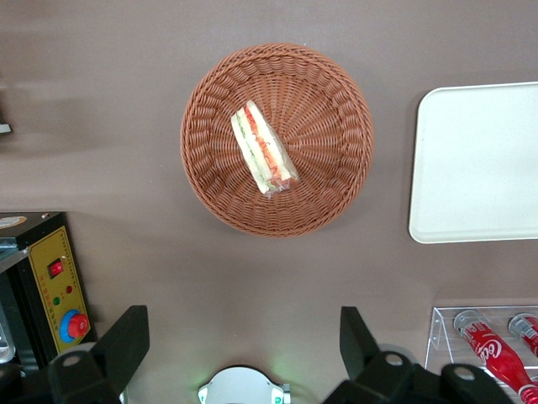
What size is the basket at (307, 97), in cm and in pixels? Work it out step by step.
True span ≈ 28.9 cm
Edges: (276, 44), (276, 236)
Apparent span = 236 − 44 = 192 px
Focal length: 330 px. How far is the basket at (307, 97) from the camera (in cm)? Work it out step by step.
Distance = focal length × true span ÷ apparent span = 330 × 28.9 ÷ 192 = 49.7 cm
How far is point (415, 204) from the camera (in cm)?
57.0
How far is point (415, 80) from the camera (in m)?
0.506
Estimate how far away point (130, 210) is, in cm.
59.6
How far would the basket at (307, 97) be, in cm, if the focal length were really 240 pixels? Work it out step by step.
Distance = focal length × true span ÷ apparent span = 240 × 28.9 ÷ 192 = 36.1 cm
